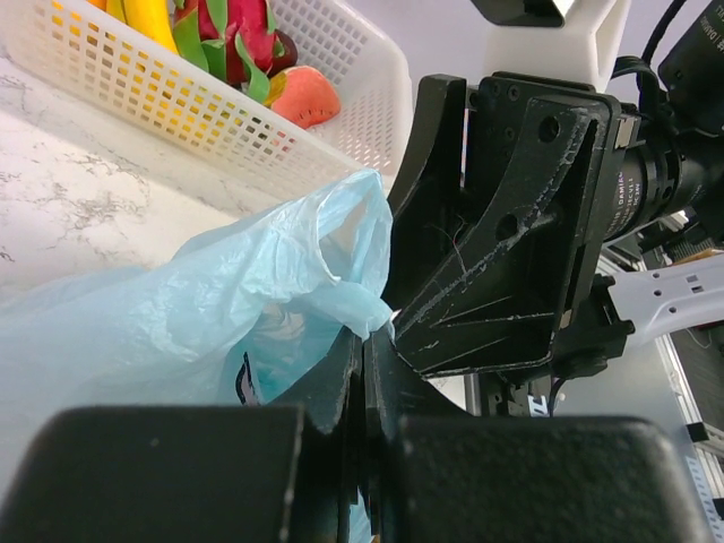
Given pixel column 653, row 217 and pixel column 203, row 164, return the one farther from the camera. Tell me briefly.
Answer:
Pixel column 203, row 164, I'd say.
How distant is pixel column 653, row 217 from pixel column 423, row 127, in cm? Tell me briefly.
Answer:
approx 11.4 cm
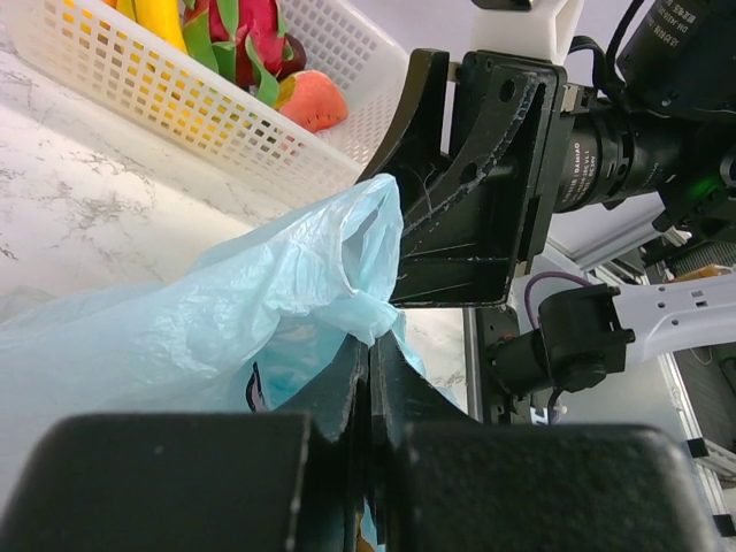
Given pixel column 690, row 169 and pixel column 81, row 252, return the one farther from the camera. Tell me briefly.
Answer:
Pixel column 81, row 252, I'd say.
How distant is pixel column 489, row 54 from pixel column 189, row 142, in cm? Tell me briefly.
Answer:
approx 27.8 cm
